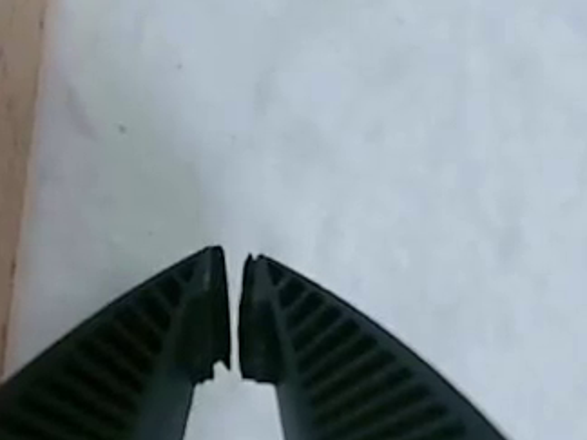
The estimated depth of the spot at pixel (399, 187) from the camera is fourteen centimetres.
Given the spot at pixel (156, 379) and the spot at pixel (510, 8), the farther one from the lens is the spot at pixel (510, 8).
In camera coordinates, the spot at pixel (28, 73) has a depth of twelve centimetres.
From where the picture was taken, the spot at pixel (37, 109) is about thirteen centimetres away.
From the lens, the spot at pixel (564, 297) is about fourteen centimetres away.
